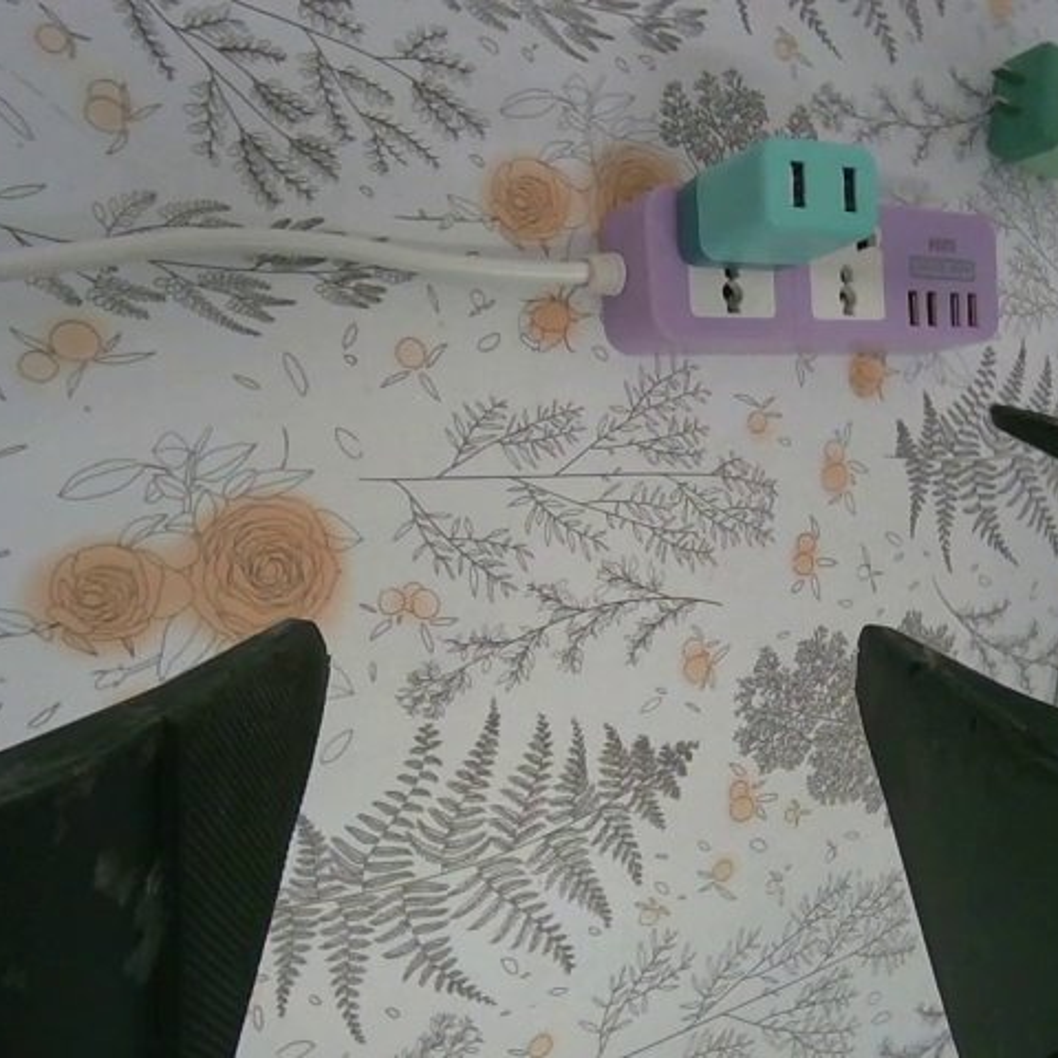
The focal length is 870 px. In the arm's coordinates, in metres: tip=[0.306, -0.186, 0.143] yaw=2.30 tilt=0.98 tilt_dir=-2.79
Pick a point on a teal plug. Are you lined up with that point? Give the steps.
Teal plug: pixel (781, 203)
Going straight down, the gripper lands at: (390, 599)
Offset right in the image ≈ 0.085 m
Offset up in the image ≈ 0.108 m
Image right, in the arm's axes = (cos(yaw), sin(yaw)) = (cos(2.30), sin(2.30)) = (-0.666, 0.746)
Image up, in the arm's axes = (-sin(yaw), cos(yaw)) = (-0.746, -0.666)
Move = offset right × image right + offset up × image up = 0.085 × (-0.666, 0.746) + 0.108 × (-0.746, -0.666) = (-0.137, -0.009) m
Target = tip + move = (0.306, -0.186) + (-0.137, -0.009) = (0.169, -0.195) m
Length of the move = √((-0.137)² + (-0.009)²) = 0.137 m
Lined up (within 0.02 m)? 0.137 ≥ 0.02, so no
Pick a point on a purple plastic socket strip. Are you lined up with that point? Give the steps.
Purple plastic socket strip: pixel (920, 287)
Going straight down, the gripper lands at: (390, 599)
Offset right in the image ≈ 0.186 m
Offset up in the image ≈ 0.111 m
Image right, in the arm's axes = (cos(yaw), sin(yaw)) = (cos(2.30), sin(2.30)) = (-0.666, 0.746)
Image up, in the arm's axes = (-sin(yaw), cos(yaw)) = (-0.746, -0.666)
Move = offset right × image right + offset up × image up = 0.186 × (-0.666, 0.746) + 0.111 × (-0.746, -0.666) = (-0.207, 0.065) m
Target = tip + move = (0.306, -0.186) + (-0.207, 0.065) = (0.099, -0.121) m
Length of the move = √((-0.207)² + 0.065²) = 0.217 m
Lined up (within 0.02 m)? 0.217 ≥ 0.02, so no
